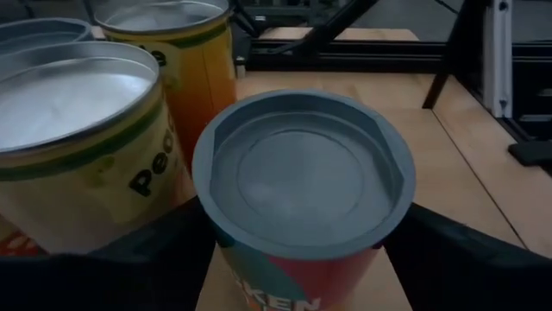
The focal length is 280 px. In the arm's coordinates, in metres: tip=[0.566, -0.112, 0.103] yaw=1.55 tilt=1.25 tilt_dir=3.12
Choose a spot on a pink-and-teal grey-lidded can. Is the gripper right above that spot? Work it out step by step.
Pink-and-teal grey-lidded can: at (304, 187)
Spot straight below the gripper: (303, 207)
Offset right in the image ≈ -0.003 m
Offset up in the image ≈ -0.013 m (measured parallel to the ground, though from here the point appears above the landing spot)
Image right, in the arm's axes = (cos(yaw), sin(yaw)) = (cos(1.55), sin(1.55)) = (0.021, 1.000)
Image up, in the arm's axes = (-sin(yaw), cos(yaw)) = (-1.000, 0.021)
Move = offset right × image right + offset up × image up = -0.003 × (0.021, 1.000) + (-0.013) × (-1.000, 0.021) = (0.013, -0.003) m
Goal = tip + move = (0.566, -0.112) + (0.013, -0.003) = (0.579, -0.115) m
Distance to move = √(0.013² + (-0.003)²) = 0.013 m
Lined up (within 0.02 m)? 0.013 < 0.02, so yes
